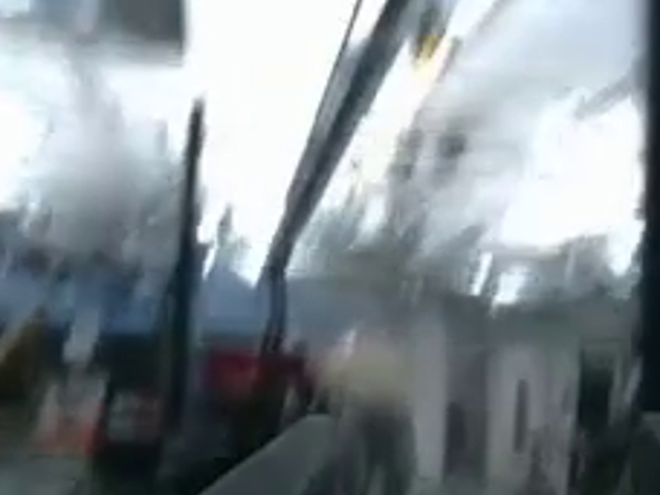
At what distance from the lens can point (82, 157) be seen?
4157 mm

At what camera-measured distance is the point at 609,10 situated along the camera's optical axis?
11.353ft

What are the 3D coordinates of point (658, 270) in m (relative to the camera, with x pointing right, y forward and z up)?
(0.255, 0.709, -0.018)

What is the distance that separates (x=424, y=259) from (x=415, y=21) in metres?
0.966

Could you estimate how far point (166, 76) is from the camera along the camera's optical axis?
4156 mm

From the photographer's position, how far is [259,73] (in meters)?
4.090

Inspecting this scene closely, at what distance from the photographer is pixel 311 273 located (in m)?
3.954

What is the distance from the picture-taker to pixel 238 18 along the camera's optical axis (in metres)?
3.849

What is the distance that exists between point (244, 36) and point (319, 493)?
394.5 centimetres

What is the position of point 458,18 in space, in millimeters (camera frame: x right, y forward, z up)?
(500, 3621, 874)

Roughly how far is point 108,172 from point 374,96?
1.208 metres

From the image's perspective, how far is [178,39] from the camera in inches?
157.35

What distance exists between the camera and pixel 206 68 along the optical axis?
4.106 meters

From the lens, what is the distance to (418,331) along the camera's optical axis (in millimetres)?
3889

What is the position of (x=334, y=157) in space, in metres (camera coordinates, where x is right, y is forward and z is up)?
(0.026, 3.972, 0.371)
